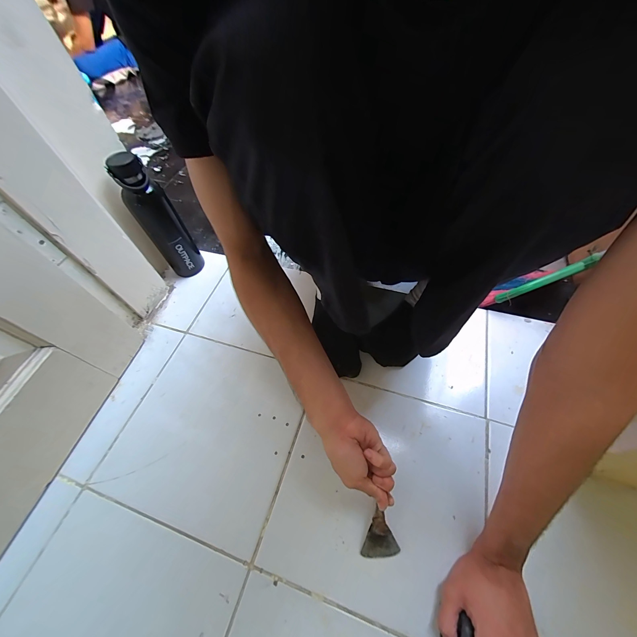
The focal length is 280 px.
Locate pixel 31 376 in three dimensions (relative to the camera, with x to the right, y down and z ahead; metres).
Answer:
(-0.408, 0.082, 0.394)

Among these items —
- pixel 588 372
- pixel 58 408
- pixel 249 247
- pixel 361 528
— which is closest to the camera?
pixel 588 372

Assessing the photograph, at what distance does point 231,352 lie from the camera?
559 millimetres

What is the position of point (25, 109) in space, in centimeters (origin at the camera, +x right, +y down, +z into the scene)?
(-37.1, -26.4, 35.0)

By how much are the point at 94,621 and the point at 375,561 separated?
1.227ft

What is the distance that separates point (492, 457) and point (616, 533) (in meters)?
0.17

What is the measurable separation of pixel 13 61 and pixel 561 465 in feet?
2.55

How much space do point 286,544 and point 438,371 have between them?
37.0 centimetres

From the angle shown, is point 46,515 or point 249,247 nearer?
point 249,247

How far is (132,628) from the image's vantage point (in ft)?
1.17

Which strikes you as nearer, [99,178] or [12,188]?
[12,188]

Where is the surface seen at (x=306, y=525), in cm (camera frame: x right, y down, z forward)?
(-1.8, 30.1, 40.3)

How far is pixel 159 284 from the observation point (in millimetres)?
630

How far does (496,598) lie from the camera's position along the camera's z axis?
12.37 inches

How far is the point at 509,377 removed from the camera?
50.5cm

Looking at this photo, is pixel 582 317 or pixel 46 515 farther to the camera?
pixel 46 515

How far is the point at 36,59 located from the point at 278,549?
29.84 inches

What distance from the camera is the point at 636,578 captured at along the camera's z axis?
1.183 ft

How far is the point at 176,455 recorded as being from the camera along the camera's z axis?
18.33 inches

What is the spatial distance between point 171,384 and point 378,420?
392 millimetres

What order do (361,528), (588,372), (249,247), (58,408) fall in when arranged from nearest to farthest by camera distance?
(588,372), (249,247), (361,528), (58,408)

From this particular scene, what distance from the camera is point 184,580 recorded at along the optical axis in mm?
378

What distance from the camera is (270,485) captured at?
1.415 feet
